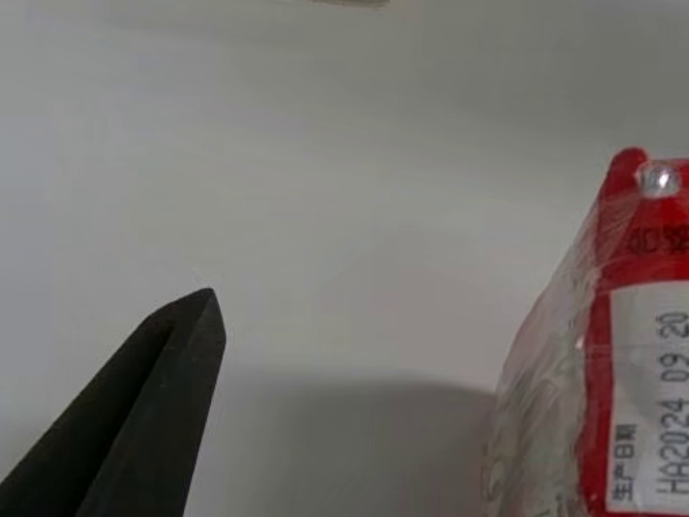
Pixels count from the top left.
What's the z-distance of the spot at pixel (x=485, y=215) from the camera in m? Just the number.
0.20
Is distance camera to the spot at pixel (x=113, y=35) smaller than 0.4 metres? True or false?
true
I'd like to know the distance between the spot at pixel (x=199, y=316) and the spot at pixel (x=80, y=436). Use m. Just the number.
0.03
